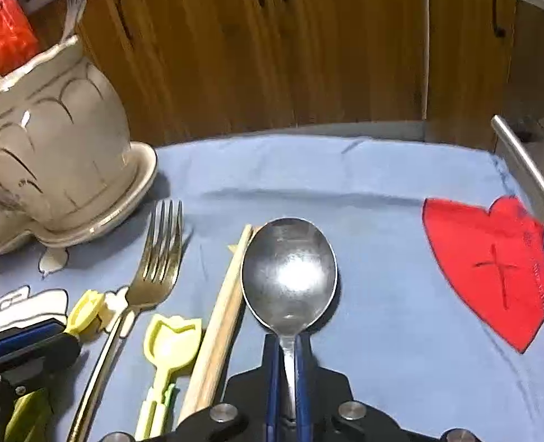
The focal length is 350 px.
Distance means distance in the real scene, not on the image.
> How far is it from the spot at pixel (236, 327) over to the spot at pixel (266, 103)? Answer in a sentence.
The distance is about 984 mm.
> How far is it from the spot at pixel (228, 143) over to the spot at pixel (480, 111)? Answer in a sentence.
The distance is about 553 mm.
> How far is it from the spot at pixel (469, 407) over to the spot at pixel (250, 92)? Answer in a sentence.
The distance is about 1035 mm.
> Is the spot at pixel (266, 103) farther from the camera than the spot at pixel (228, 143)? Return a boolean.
true
